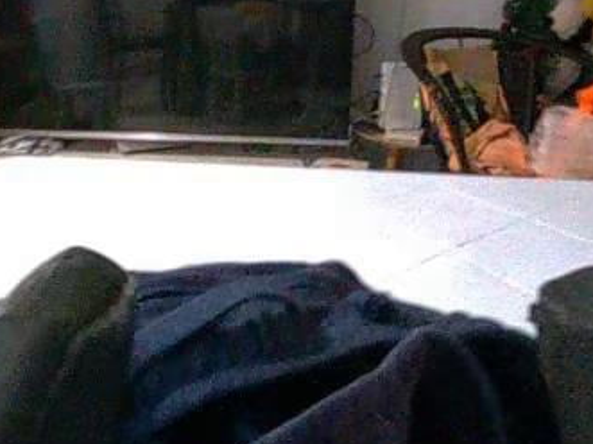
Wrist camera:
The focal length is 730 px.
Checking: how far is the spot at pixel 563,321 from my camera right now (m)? Approximately 0.090 m
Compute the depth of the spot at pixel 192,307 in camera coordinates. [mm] Approximately 182 mm
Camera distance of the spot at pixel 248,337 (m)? Approximately 0.173 m
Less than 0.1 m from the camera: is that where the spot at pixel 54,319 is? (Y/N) Y
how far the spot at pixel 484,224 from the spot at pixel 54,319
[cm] Approximately 57.6 cm
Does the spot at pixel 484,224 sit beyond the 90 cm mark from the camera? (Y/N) N
